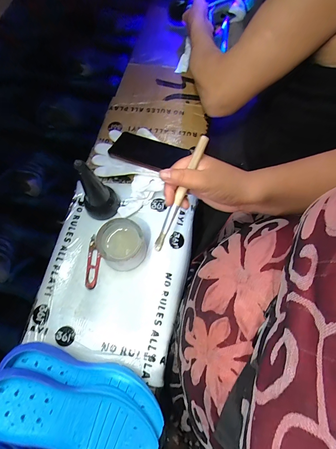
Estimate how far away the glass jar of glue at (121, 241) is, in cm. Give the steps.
Opposite edges: (121, 217), (121, 271)
True size across the line of sight ≈ 9.7 cm
Size in pixels = 271 - 217 = 54 px
Focal length ≈ 270 px
Depth = focal length * true size / size in pixels = 270 * 9.7 / 54 = 48.5 cm
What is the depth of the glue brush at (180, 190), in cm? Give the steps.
Opposite edges: (205, 136), (155, 250)
True size across the line of sight ≈ 16.0 cm
Size in pixels = sqrt((205 - 155)^2 + (250 - 136)^2) = 124 px
Depth = focal length * true size / size in pixels = 270 * 16.0 / 124 = 34.8 cm
